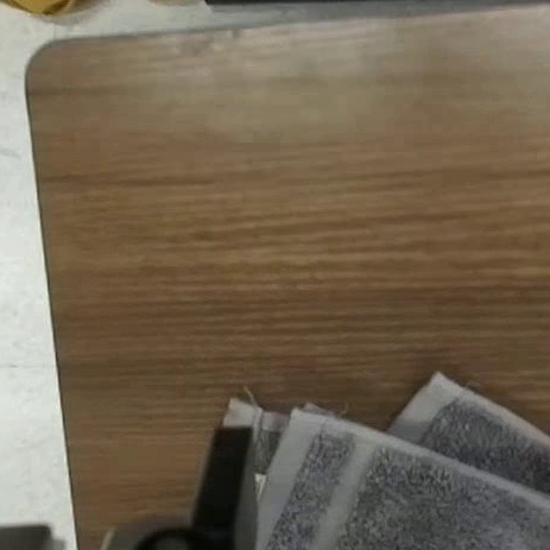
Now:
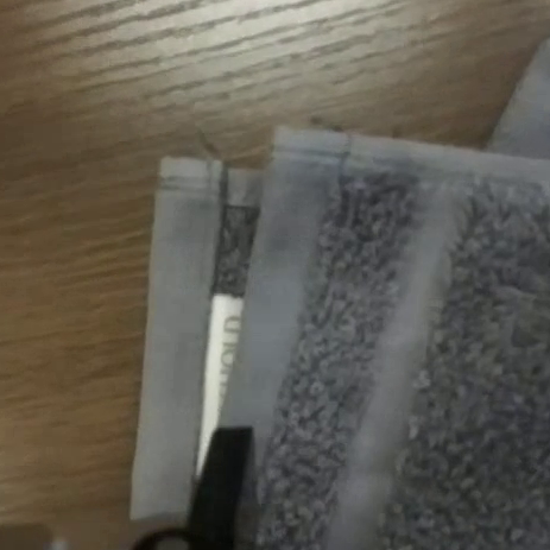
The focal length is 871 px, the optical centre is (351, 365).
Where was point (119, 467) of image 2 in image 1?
hidden
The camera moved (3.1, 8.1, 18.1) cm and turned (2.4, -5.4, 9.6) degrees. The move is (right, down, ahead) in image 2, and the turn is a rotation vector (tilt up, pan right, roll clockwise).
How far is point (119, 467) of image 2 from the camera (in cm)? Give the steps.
In image 1: hidden, so can't triangulate
Estimated depth ≈ 20.9 cm
